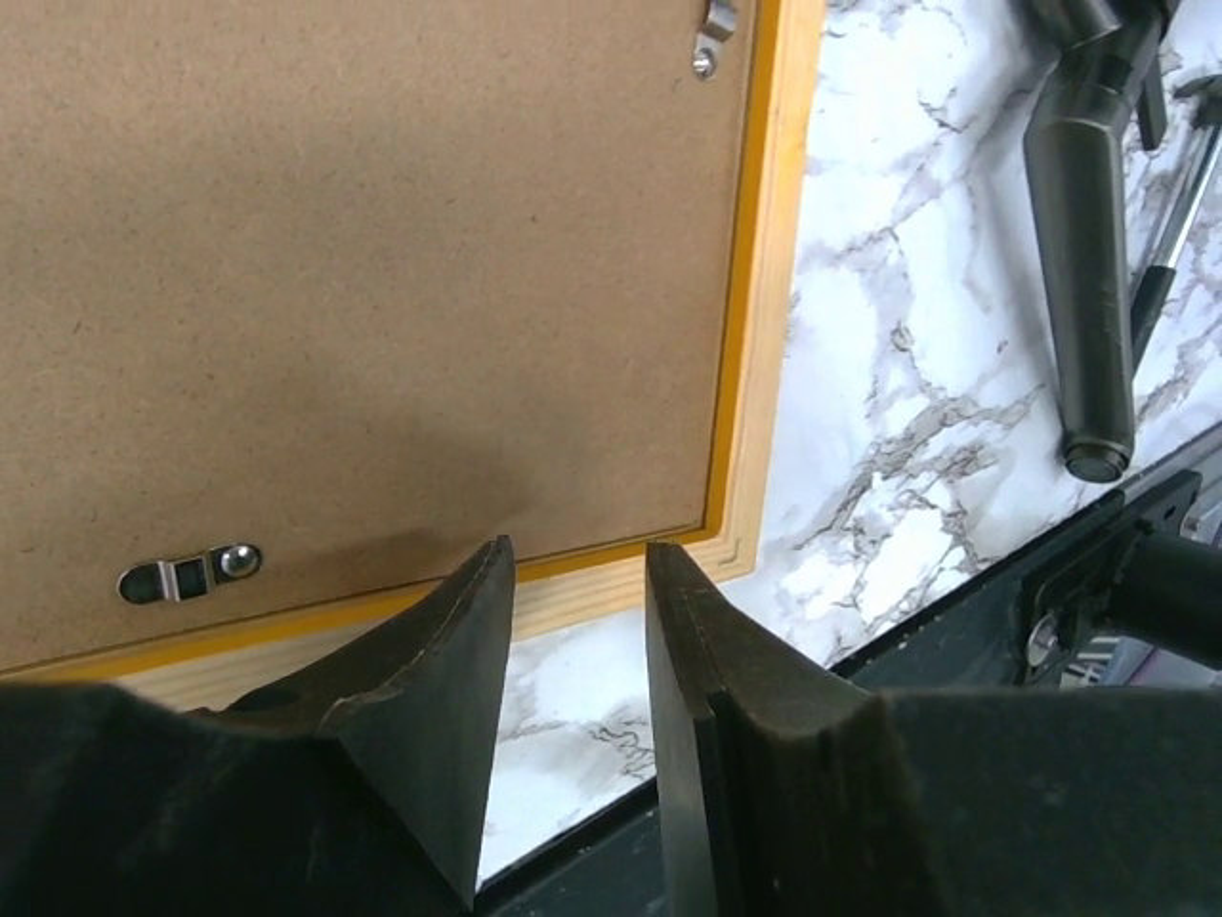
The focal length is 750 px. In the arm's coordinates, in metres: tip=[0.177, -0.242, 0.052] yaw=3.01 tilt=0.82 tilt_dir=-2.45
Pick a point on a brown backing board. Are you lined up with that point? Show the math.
Brown backing board: pixel (363, 291)
Spot straight below the gripper: (515, 519)
Gap right in the image ≈ -0.030 m
Gap up in the image ≈ 0.052 m
Image right, in the arm's axes = (cos(yaw), sin(yaw)) = (cos(3.01), sin(3.01)) = (-0.991, 0.131)
Image up, in the arm's axes = (-sin(yaw), cos(yaw)) = (-0.131, -0.991)
Move = gap right × image right + gap up × image up = -0.030 × (-0.991, 0.131) + 0.052 × (-0.131, -0.991) = (0.023, -0.055) m
New position = tip + move = (0.177, -0.242) + (0.023, -0.055) = (0.200, -0.297) m
Length of the move = √(0.023² + (-0.055)²) = 0.060 m
Lined up (within 0.02 m)? 0.060 ≥ 0.02, so no
